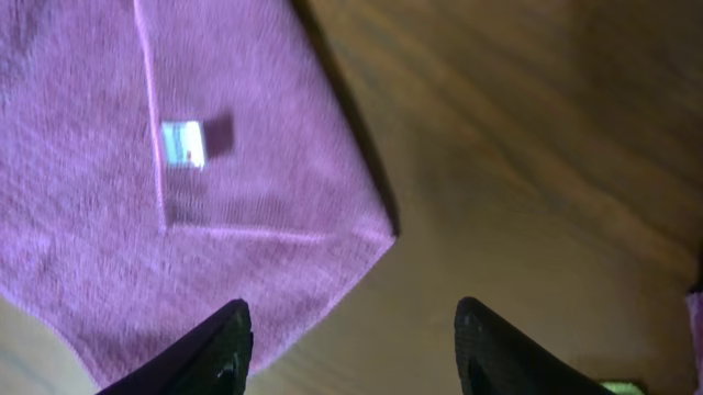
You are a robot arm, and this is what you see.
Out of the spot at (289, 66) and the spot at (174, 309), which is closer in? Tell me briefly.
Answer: Should be the spot at (289, 66).
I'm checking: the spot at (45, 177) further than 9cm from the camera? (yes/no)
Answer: yes
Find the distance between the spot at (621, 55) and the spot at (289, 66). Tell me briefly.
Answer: I'd say 16.9cm.
